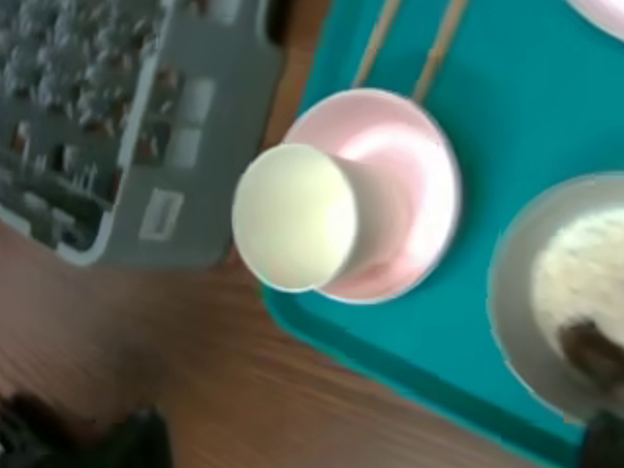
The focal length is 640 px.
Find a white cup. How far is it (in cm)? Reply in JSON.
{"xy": [322, 215], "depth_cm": 31.9}
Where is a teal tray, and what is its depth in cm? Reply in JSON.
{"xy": [560, 104], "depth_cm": 34.9}
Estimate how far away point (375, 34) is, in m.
0.400
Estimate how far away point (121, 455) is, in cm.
7.7
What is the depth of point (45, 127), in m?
0.533
